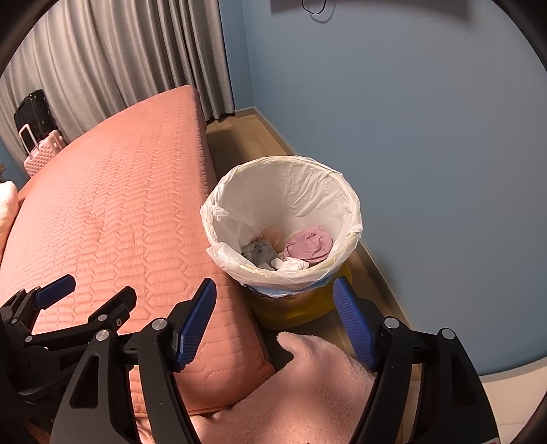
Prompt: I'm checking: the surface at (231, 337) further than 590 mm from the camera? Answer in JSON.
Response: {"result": false}

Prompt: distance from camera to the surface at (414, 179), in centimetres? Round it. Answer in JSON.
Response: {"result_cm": 45}

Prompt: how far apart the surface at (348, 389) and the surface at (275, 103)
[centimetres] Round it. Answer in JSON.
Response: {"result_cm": 139}

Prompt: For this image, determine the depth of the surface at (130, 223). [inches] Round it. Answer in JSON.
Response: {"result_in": 14}

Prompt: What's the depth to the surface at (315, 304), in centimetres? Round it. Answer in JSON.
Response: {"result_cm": 48}

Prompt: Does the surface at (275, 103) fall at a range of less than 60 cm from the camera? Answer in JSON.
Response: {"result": false}

